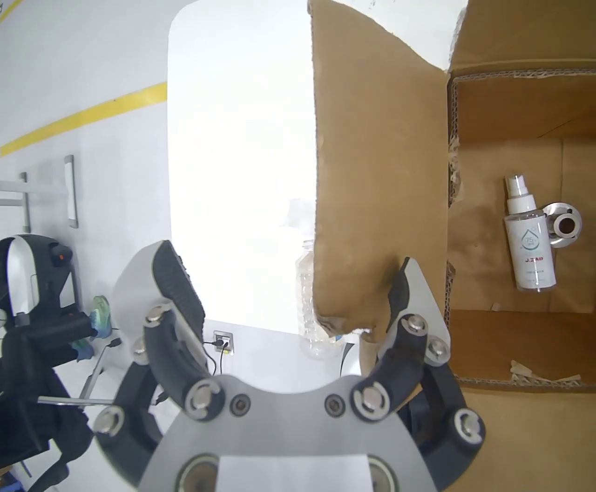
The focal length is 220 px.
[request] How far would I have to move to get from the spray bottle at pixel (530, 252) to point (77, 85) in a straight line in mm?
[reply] 2263 millimeters
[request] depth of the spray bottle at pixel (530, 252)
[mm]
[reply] 240 millimeters
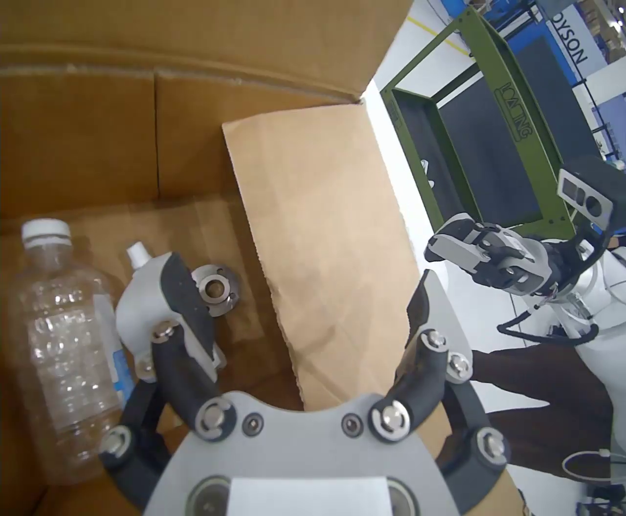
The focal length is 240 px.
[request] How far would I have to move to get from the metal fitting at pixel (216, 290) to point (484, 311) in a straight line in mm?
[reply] 2253 millimeters
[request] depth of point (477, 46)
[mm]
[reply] 604 millimeters
